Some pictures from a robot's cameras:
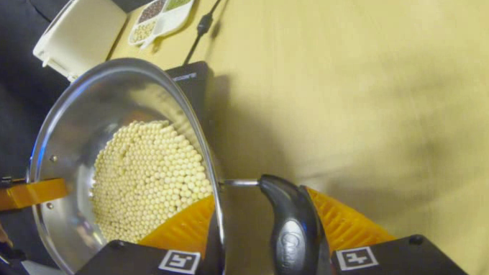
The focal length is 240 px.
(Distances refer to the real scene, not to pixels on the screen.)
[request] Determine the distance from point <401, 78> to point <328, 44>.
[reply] 105 mm
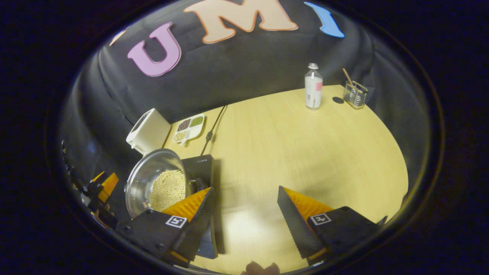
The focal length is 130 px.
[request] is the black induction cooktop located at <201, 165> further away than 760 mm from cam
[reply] no
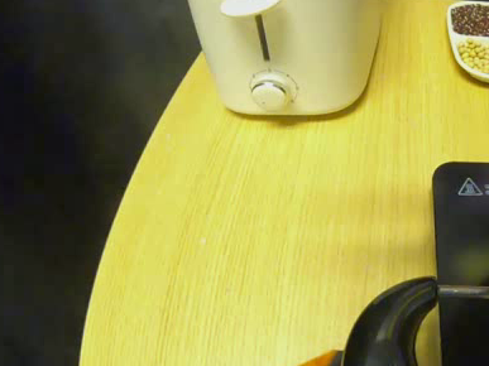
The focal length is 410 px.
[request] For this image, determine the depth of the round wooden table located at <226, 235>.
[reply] 264 mm
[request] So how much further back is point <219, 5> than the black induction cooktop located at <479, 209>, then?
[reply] 63 mm
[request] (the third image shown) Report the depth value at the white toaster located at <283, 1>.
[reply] 226 mm
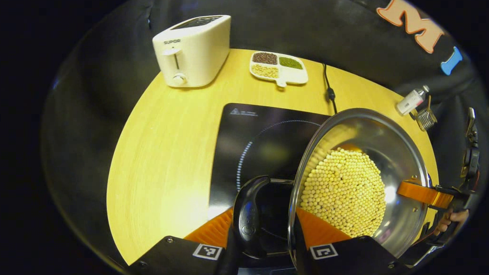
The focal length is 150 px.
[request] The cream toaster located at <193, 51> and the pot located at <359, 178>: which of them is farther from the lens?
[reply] the cream toaster
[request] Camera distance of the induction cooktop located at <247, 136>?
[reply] 214 mm
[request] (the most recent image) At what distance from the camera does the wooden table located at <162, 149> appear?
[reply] 240 mm
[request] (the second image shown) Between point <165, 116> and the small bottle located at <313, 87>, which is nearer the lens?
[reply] the small bottle located at <313, 87>
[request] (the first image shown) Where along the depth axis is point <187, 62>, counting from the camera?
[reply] 318 mm
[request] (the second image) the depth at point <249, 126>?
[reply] 444 mm
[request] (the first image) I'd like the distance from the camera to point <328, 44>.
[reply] 255 mm
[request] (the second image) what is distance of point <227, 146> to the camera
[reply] 408 mm
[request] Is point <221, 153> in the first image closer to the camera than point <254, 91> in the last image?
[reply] yes
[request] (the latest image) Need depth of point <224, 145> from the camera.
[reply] 205 mm
